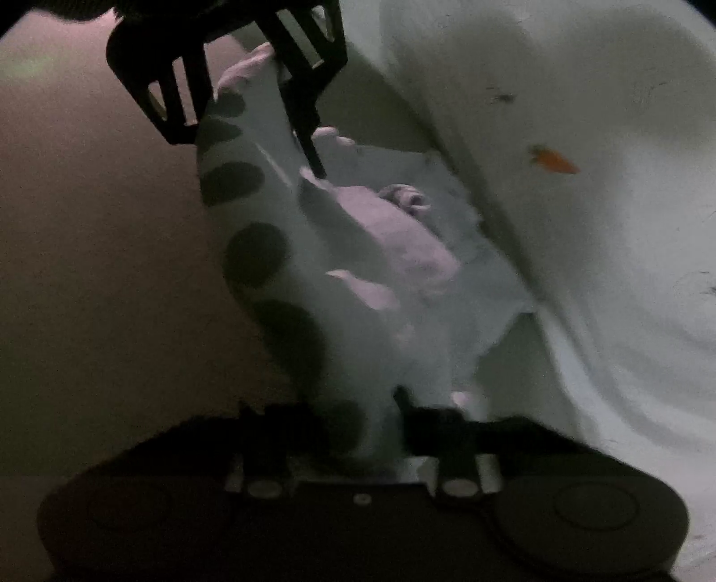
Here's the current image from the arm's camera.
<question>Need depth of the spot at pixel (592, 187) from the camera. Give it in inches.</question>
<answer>14.0 inches</answer>
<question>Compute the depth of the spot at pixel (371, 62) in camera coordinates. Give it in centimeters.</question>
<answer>52.8 centimeters</answer>
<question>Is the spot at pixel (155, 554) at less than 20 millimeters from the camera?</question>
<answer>No</answer>
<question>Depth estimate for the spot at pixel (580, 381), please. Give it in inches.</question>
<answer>17.1 inches</answer>
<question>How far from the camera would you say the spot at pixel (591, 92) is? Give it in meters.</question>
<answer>0.319 meters</answer>
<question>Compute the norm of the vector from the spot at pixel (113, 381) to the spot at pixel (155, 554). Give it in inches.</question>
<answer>3.8 inches</answer>
